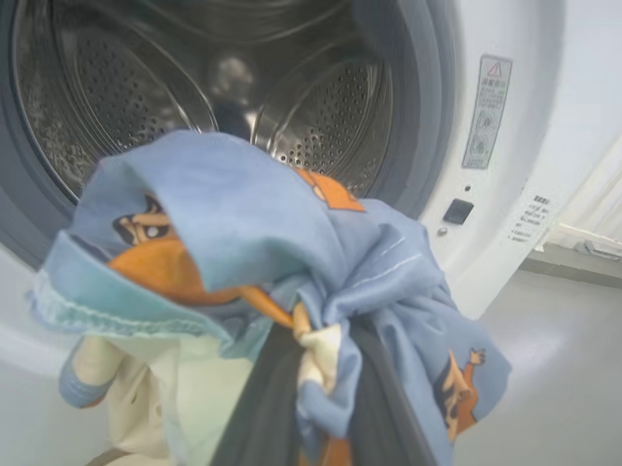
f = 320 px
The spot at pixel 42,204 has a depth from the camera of 25 cm.
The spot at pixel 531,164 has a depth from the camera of 25 cm.
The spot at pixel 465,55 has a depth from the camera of 21 cm.
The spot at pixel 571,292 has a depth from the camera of 144 cm.
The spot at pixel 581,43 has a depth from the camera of 20 cm.
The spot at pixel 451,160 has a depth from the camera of 25 cm.
